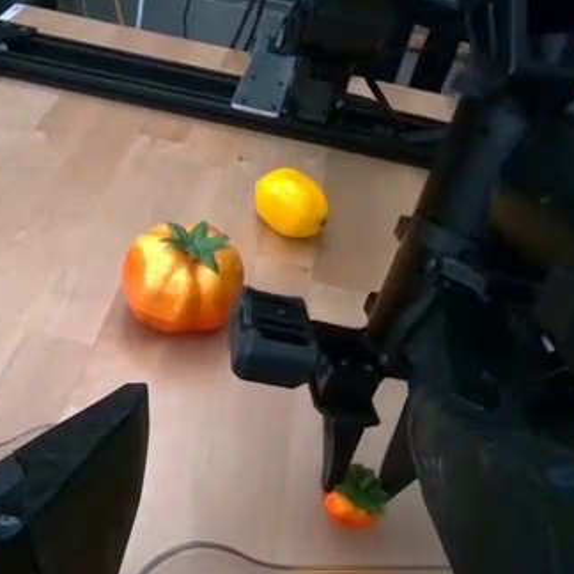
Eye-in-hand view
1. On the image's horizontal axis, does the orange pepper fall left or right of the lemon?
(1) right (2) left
(2) left
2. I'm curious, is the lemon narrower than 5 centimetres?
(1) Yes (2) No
(2) No
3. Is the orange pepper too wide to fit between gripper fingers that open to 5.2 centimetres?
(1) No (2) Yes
(2) Yes
